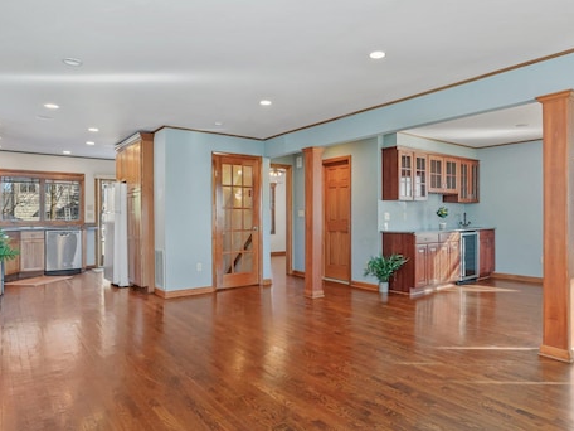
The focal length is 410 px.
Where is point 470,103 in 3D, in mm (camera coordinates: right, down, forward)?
(1761, -1068, 3793)

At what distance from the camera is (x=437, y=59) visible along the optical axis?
333 cm

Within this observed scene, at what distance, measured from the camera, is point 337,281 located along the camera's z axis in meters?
7.08

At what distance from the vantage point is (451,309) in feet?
16.3

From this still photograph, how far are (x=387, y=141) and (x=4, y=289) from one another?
258 inches

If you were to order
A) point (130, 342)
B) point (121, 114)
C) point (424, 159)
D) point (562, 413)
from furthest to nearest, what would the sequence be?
1. point (424, 159)
2. point (121, 114)
3. point (130, 342)
4. point (562, 413)

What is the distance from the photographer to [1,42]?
319cm

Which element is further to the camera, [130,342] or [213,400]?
[130,342]

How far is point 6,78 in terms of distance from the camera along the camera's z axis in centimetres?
404

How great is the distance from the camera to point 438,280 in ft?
20.6

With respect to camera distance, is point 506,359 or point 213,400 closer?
point 213,400

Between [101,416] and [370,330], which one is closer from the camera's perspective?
[101,416]

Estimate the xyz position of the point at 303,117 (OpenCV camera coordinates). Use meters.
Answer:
(0.24, -1.30, 5.43)

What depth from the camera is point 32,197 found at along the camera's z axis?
8.93 m

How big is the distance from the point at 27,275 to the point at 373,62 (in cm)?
804

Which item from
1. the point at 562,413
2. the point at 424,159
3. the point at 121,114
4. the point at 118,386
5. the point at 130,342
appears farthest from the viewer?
the point at 424,159

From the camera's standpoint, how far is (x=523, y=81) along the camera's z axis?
3.39 metres

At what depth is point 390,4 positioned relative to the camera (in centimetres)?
250

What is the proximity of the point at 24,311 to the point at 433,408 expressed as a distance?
502 cm

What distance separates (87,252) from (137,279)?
10.8 feet

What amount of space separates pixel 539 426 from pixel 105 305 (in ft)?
16.7

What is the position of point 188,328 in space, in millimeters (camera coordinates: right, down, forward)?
(-1027, 1187, 4348)

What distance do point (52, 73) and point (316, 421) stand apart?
12.1ft
